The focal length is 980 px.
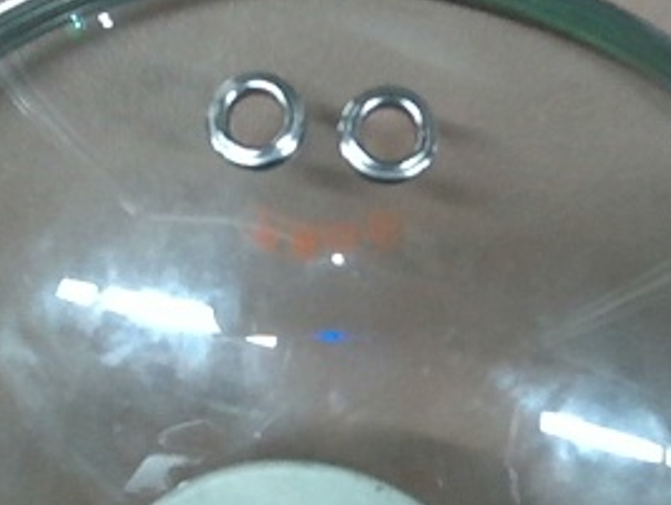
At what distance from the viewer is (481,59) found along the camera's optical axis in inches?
6.70

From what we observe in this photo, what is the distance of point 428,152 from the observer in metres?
0.172

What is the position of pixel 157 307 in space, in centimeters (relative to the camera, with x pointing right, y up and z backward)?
(-3.2, -1.0, -17.7)

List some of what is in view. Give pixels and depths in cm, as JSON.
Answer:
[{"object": "lid", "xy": [335, 282], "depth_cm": 17.5}]

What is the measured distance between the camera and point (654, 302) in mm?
172

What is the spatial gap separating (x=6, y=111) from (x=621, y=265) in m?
0.114

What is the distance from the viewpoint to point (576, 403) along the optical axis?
174mm

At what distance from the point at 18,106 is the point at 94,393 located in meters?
0.054

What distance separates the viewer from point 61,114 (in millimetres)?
178

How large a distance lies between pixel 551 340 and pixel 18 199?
0.099 metres

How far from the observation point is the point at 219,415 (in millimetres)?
177

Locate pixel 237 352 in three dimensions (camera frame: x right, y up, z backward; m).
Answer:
(-0.018, -0.018, -0.176)

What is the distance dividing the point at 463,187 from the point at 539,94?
2.0 centimetres

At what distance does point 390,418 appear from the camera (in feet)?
0.577

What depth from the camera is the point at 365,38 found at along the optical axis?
17.2 cm
